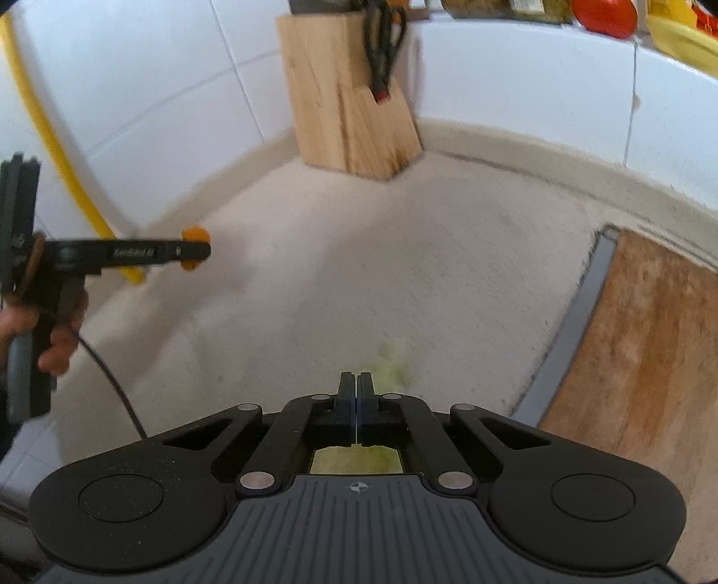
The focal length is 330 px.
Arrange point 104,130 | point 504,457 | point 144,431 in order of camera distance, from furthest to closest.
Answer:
point 104,130 > point 144,431 > point 504,457

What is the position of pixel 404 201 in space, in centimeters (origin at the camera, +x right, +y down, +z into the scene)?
(4.3, -10.9, 32.9)

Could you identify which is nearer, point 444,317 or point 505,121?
point 444,317

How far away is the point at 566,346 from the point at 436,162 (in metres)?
0.268

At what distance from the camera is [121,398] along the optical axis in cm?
25.4

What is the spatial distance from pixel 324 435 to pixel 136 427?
0.246m

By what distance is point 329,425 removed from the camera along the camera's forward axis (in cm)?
8.6

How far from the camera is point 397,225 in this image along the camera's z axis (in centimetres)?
30.7

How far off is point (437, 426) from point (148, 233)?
434 mm

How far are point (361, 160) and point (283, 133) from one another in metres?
0.176

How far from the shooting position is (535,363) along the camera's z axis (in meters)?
0.194

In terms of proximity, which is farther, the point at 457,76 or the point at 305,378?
the point at 457,76

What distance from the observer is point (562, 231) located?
0.840ft

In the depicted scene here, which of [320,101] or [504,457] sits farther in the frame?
[320,101]

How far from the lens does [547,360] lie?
189mm

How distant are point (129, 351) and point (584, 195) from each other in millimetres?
504

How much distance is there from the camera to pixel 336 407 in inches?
3.74

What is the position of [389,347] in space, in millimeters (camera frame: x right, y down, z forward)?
(18, 28, 228)

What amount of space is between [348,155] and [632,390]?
0.362m

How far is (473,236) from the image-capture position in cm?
27.5

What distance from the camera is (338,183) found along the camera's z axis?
38.1 cm

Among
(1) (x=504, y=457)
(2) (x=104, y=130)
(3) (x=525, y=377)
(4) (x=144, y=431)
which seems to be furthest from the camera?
(2) (x=104, y=130)

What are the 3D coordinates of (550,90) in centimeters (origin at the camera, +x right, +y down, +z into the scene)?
(18.3, -21.1, 23.8)
